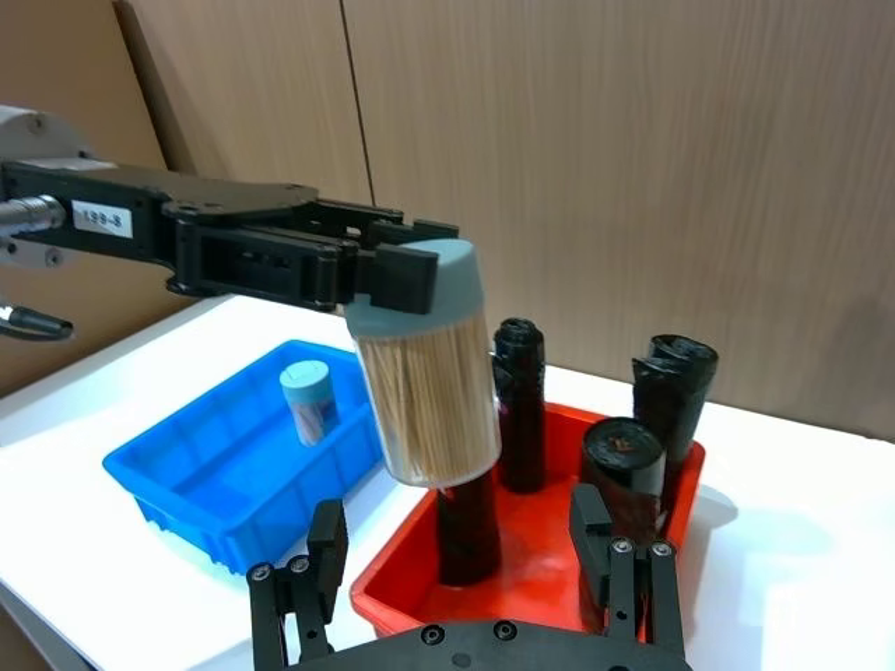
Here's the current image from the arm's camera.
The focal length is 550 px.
The lid near x=305, y=383 has a width of 0.05 m.
The scene depth at the lid near x=305, y=383 is 0.54 m.
From where the picture was taken, the black cylinder near x=518, y=338 is about 0.43 m away.
